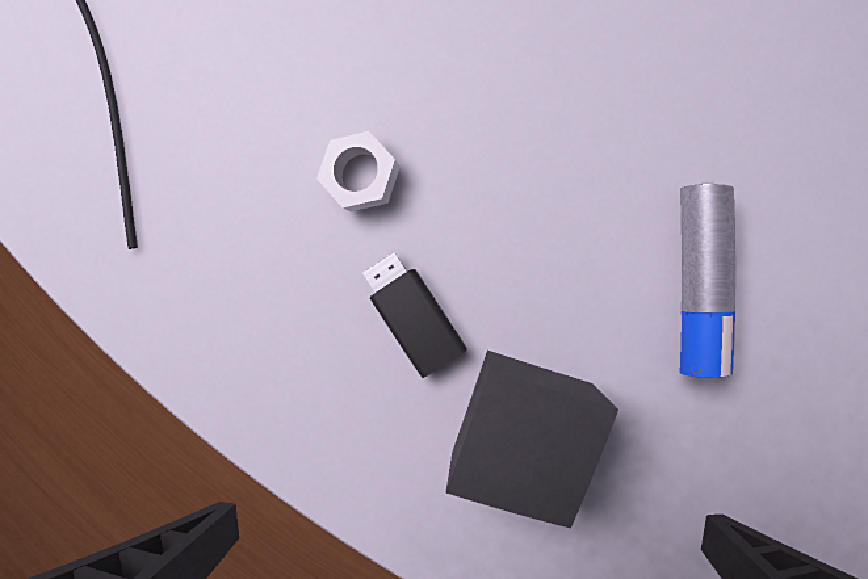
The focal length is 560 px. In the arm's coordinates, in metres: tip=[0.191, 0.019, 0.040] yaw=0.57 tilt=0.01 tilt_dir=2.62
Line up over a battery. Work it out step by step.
Battery: at (708, 280)
Where the gripper would land: (474, 432)
Gap right in the image: about 0.082 m
Gap up in the image: about 0.048 m
Image right, in the arm's axes = (cos(yaw), sin(yaw)) = (cos(0.57), sin(0.57)) = (0.842, 0.540)
Image up, in the arm's axes = (-sin(yaw), cos(yaw)) = (-0.540, 0.842)
Move = gap right * image right + gap up * image up = 0.082 * (0.842, 0.540) + 0.048 * (-0.540, 0.842) = (0.043, 0.085) m
New position = tip + move = (0.191, 0.019) + (0.043, 0.085) = (0.234, 0.104) m
Distance to move = sqrt(0.043^2 + 0.085^2) = 0.095 m
Lined up to begin with (within 0.02 m)? 0.095 >= 0.02, so no
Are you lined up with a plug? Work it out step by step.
Plug: at (412, 315)
Where the gripper would land: (474, 432)
Gap right in the image: about -0.024 m
Gap up in the image: about 0.033 m
Image right, in the arm's axes = (cos(yaw), sin(yaw)) = (cos(0.57), sin(0.57)) = (0.842, 0.540)
Image up, in the arm's axes = (-sin(yaw), cos(yaw)) = (-0.540, 0.842)
Move = gap right * image right + gap up * image up = -0.024 * (0.842, 0.540) + 0.033 * (-0.540, 0.842) = (-0.038, 0.015) m
New position = tip + move = (0.191, 0.019) + (-0.038, 0.015) = (0.153, 0.034) m
Distance to move = sqrt((-0.038)^2 + 0.015^2) = 0.041 m
Lined up (within 0.02 m)? 0.041 >= 0.02, so no
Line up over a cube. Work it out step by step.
Cube: at (529, 440)
Where the gripper would land: (474, 432)
Gap right in the image: about 0.016 m
Gap up in the image: about -0.002 m
Image right, in the arm's axes = (cos(yaw), sin(yaw)) = (cos(0.57), sin(0.57)) = (0.842, 0.540)
Image up, in the arm's axes = (-sin(yaw), cos(yaw)) = (-0.540, 0.842)
Move = gap right * image right + gap up * image up = 0.016 * (0.842, 0.540) + (-0.002) * (-0.540, 0.842) = (0.015, 0.007) m
New position = tip + move = (0.191, 0.019) + (0.015, 0.007) = (0.206, 0.026) m
Distance to move = sqrt(0.015^2 + 0.007^2) = 0.017 m
Lined up to begin with (within 0.02 m)? 0.017 < 0.02, so yes
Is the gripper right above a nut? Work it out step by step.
Nut: at (339, 160)
Where the gripper would land: (474, 432)
Gap right in the image: about -0.052 m
Gap up in the image: about 0.089 m
Image right, in the arm's axes = (cos(yaw), sin(yaw)) = (cos(0.57), sin(0.57)) = (0.842, 0.540)
Image up, in the arm's axes = (-sin(yaw), cos(yaw)) = (-0.540, 0.842)
Move = gap right * image right + gap up * image up = -0.052 * (0.842, 0.540) + 0.089 * (-0.540, 0.842) = (-0.092, 0.047) m
New position = tip + move = (0.191, 0.019) + (-0.092, 0.047) = (0.099, 0.066) m
Distance to move = sqrt((-0.092)^2 + 0.047^2) = 0.103 m
Lined up (within 0.02 m)? 0.103 >= 0.02, so no
